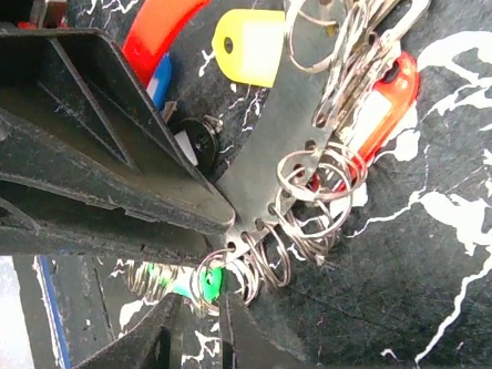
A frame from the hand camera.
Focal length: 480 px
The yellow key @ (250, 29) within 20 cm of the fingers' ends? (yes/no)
yes
